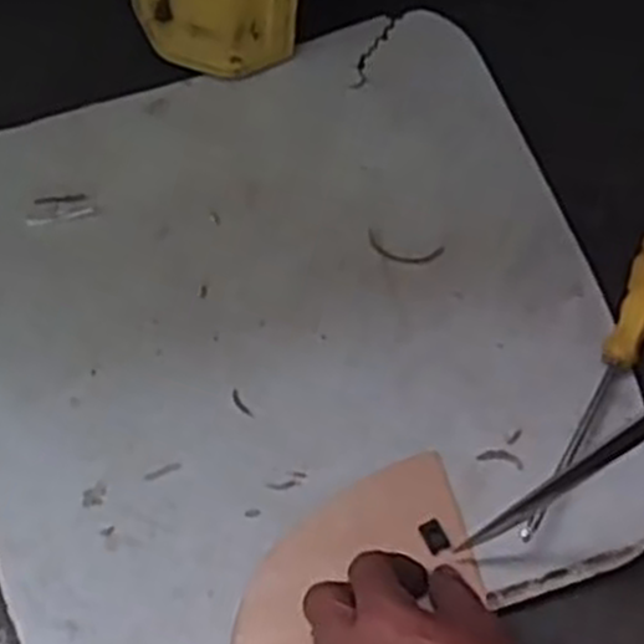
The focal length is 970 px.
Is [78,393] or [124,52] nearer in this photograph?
[78,393]

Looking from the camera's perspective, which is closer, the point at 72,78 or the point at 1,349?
the point at 1,349

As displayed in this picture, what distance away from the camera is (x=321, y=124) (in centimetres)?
61.9

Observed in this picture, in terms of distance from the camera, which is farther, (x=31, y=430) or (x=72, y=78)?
(x=72, y=78)

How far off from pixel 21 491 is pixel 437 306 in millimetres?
268

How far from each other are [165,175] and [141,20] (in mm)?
111

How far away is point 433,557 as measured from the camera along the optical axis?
0.549 meters

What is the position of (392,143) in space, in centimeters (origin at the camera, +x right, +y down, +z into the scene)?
(4.4, -11.3, 61.4)

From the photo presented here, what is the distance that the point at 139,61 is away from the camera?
2.059ft

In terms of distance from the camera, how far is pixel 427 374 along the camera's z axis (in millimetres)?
586

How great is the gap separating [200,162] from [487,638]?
1.060ft

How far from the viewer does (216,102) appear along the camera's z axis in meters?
0.621

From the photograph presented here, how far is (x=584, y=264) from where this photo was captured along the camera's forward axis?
60.1 centimetres

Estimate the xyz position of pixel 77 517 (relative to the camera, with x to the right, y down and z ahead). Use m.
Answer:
(-0.140, 0.112, 0.553)

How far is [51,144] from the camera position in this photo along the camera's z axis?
60.4 centimetres

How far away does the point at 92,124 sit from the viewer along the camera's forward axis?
0.611m

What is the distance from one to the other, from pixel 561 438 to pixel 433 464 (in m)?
0.074

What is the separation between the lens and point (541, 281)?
59.8cm

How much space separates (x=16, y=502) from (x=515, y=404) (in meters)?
0.293

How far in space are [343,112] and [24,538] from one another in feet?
1.066

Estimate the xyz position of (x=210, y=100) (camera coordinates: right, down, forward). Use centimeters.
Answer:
(-7.2, -14.4, 62.1)
